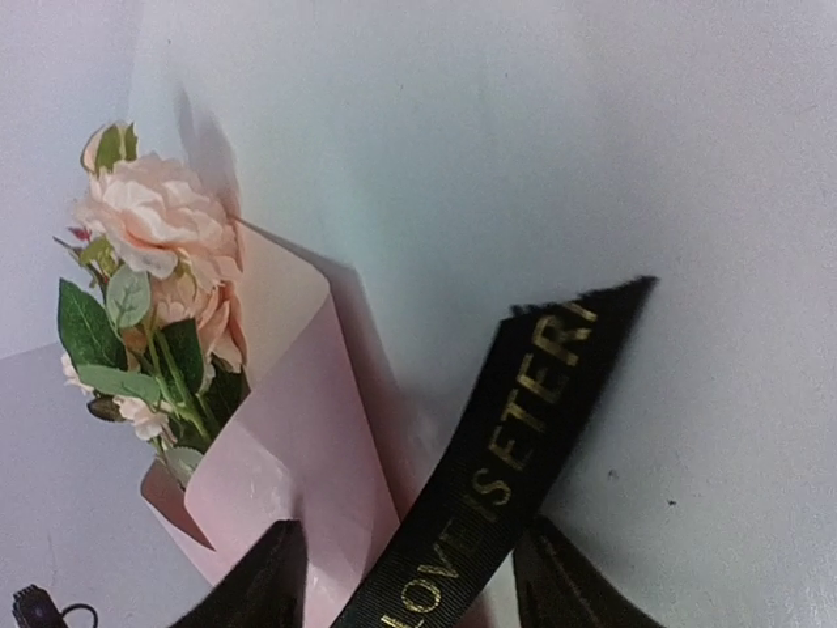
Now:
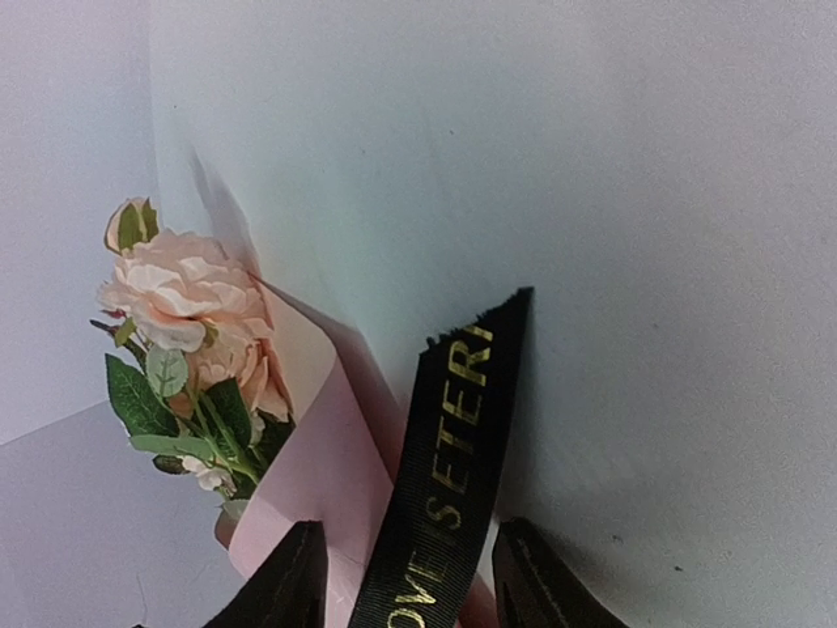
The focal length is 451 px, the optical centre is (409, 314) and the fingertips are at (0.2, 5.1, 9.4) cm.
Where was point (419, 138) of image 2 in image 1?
[467, 79]
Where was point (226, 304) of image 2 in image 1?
[203, 236]
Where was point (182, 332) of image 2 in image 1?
[154, 257]
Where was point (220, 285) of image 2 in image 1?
[200, 215]
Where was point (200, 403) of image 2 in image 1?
[154, 340]
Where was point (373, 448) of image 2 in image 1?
[360, 405]
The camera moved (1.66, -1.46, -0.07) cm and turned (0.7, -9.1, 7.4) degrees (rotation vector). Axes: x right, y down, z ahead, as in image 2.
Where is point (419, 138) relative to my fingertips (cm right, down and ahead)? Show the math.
Match in image 1: (467, 79)
Lens distortion: noticeable, but triangulation still works here
With the camera's turn undone = (467, 79) rotated by (-0.7, 9.1, -7.4) degrees = (509, 69)
Disparity in x = 509 - 419 = 90 px
Pixels from centre = 509 - 409 = 100 px
Depth = (focal length × move right - pixels from centre × move ahead) / disparity = (451 × 1.66 - 100 × (-0.07)) / 90 = (748.66 - (-7)) / 90 = 755.66 / 90 = 8.4 cm
Right of the camera ≈ 0.2 cm
Down from the camera ≈ -3.5 cm
From the fingertips = (right, down, depth) - fingertips = (0.2, -3.5, 8.4) - (0.2, 5.1, 9.4) = (0.0, -8.6, -1.0) cm
Between the fingers? no
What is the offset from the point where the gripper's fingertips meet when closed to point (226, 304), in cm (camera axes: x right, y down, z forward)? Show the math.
Match in image 1: (203, 236)
Lens distortion: too large to triangulate
Estimated depth ≈ 16.9 cm
Right of the camera ≈ -7.2 cm
Down from the camera ≈ -0.4 cm
From the fingertips = (right, down, depth) - fingertips = (-7.2, -0.4, 16.9) - (0.2, 5.1, 9.4) = (-7.4, -5.5, 7.5) cm
Between the fingers? no
